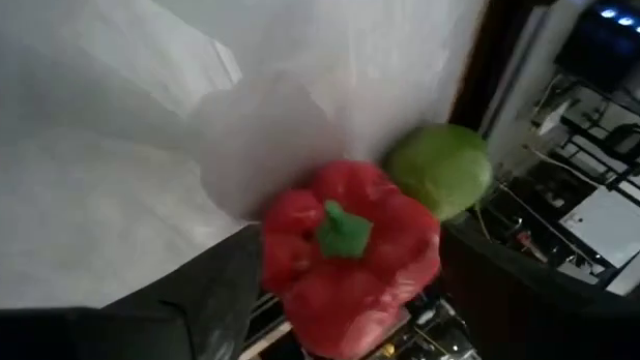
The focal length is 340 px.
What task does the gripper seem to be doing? Picking up or placing toy produce
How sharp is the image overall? The image is rather soft and blurry.
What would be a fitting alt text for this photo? A wrist-camera view of a red toy bell pepper between dark gripper fingers, with a rounded green item beside it.
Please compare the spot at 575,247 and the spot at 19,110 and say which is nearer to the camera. spot at 19,110
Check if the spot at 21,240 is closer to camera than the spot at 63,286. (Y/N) Y
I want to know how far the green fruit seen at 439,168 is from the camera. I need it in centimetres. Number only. 16.1
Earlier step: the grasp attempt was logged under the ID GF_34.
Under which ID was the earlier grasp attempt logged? GF_34
